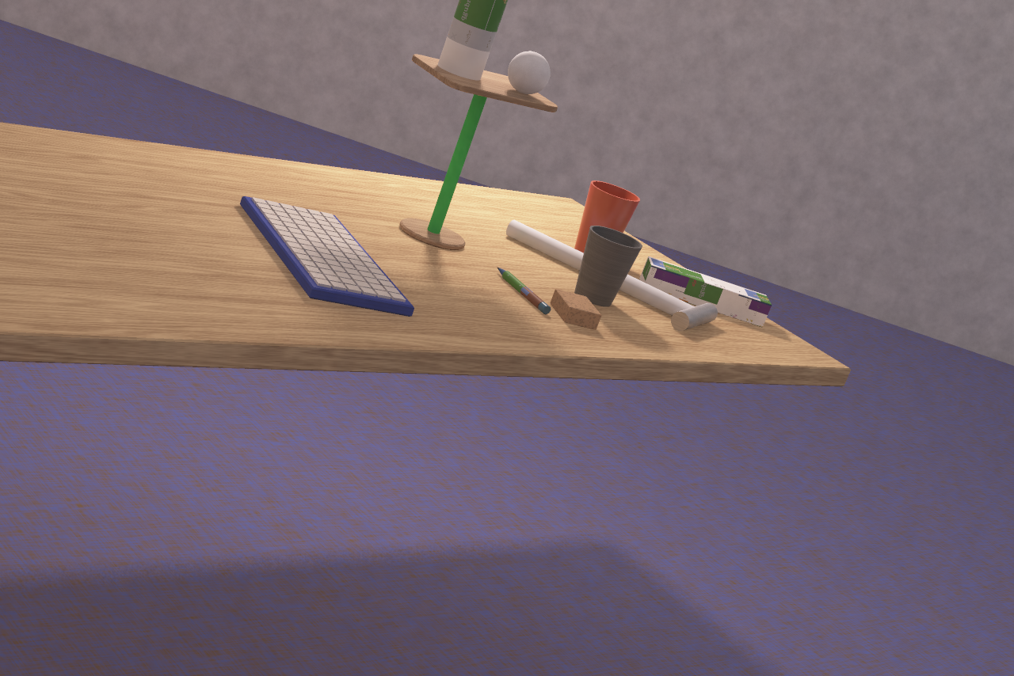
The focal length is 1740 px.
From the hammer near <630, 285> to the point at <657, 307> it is five centimetres.
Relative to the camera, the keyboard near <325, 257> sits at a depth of two hundred seven centimetres.
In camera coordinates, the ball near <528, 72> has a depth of two hundred twenty-nine centimetres.
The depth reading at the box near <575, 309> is two hundred twenty-two centimetres.
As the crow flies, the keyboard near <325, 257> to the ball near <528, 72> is forty-one centimetres.
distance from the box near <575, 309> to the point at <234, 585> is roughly seventy-four centimetres
